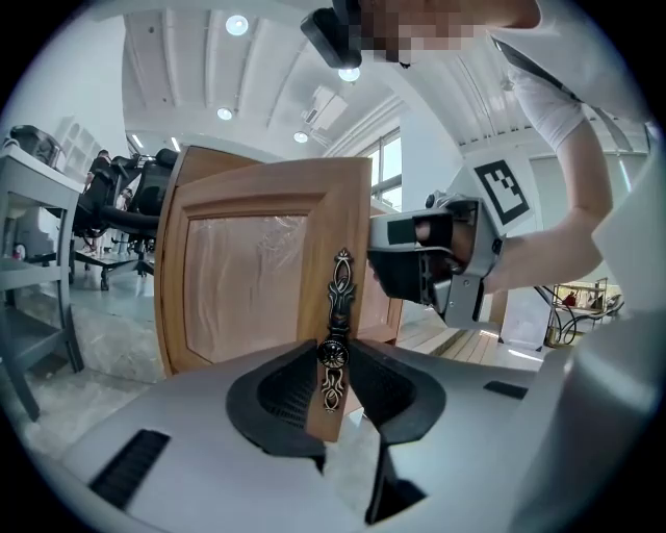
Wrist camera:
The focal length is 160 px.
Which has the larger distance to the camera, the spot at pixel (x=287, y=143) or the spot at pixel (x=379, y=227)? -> the spot at pixel (x=287, y=143)
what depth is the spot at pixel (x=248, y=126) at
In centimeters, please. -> about 499 centimetres
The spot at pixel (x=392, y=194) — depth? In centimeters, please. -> about 390 centimetres
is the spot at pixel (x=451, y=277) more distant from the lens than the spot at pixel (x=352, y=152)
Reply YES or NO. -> NO
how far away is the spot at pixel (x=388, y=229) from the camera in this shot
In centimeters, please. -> about 13 centimetres
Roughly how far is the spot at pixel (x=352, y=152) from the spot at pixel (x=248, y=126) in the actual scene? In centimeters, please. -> about 470 centimetres
